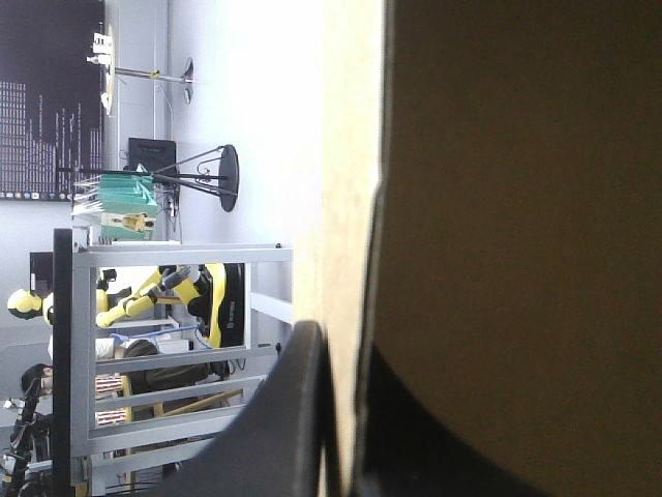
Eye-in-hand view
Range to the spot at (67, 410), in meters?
It's roughly 1.455m from the lens.

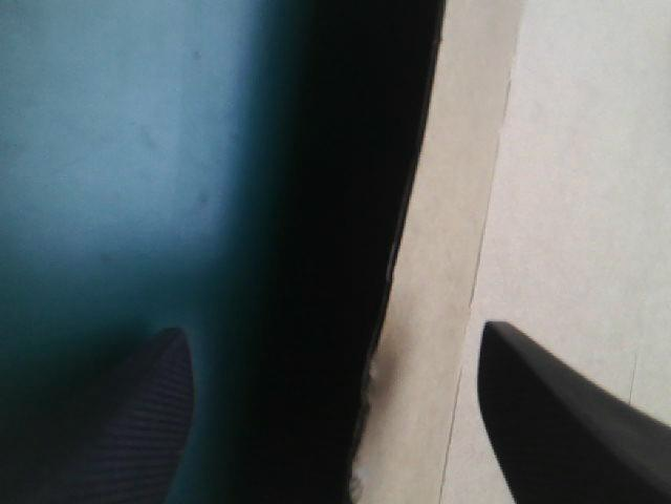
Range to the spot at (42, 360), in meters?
It's roughly 0.109m from the lens.

